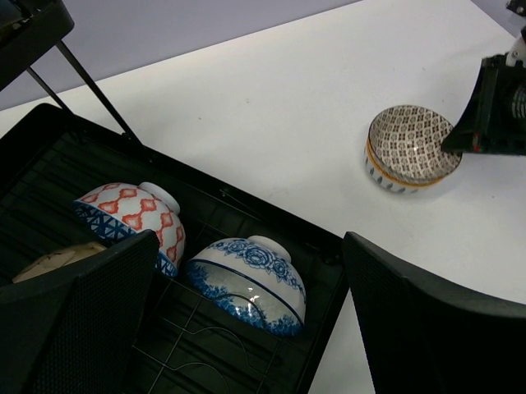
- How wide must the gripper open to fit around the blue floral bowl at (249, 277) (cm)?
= 9.5
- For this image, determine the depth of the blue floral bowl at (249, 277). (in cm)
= 23.9
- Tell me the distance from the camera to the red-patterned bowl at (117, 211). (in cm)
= 26.3
